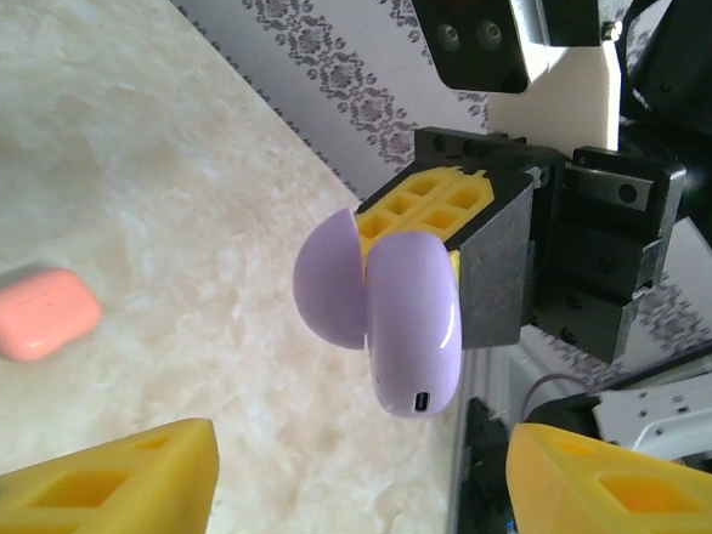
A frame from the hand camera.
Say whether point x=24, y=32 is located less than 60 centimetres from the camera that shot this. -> yes
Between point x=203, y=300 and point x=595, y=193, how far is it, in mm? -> 305 millimetres
